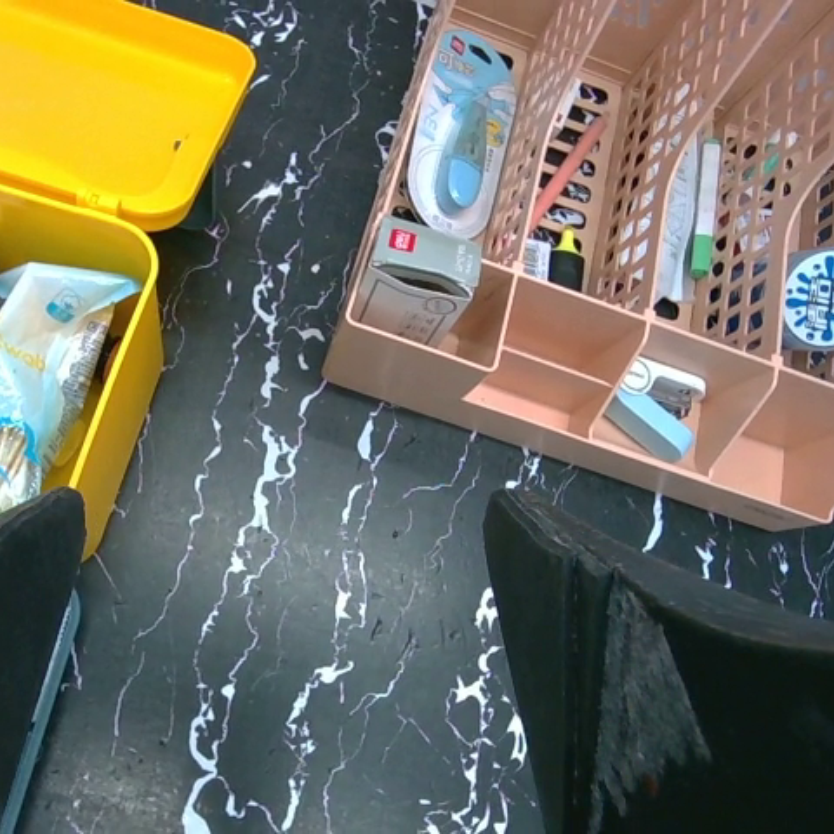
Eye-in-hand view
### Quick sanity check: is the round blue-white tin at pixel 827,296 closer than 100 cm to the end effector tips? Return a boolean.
true

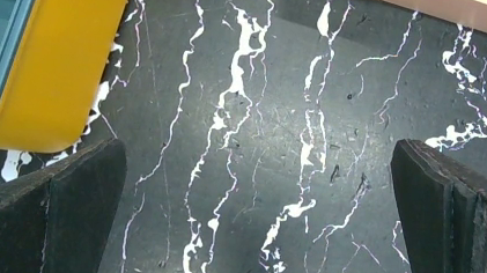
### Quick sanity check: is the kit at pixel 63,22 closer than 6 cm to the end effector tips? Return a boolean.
false

